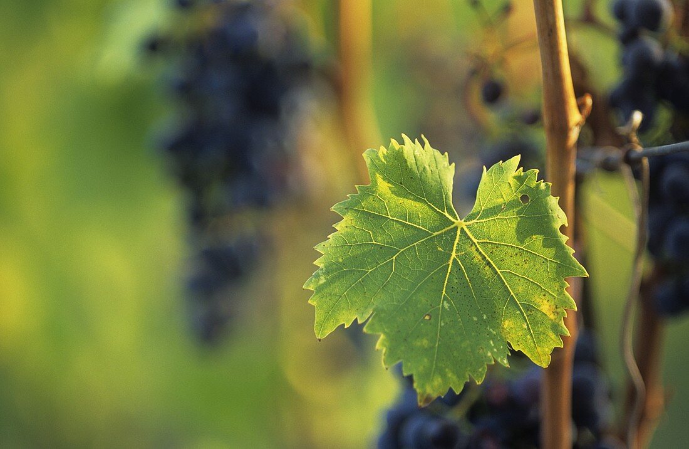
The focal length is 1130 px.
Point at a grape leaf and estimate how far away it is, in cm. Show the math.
Pixel: (447, 268)
Edges: (319, 244), (573, 301)
Span in the image = √((573 − 319)² + (301 − 244)²) = 260 px
Physical span ≈ 10.0 cm
Distance = focal length × physical span / span in the image = 1130 × 10.0 / 260 = 43.5 cm
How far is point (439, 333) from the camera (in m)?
0.434
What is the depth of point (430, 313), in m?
0.433
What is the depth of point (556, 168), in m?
0.443
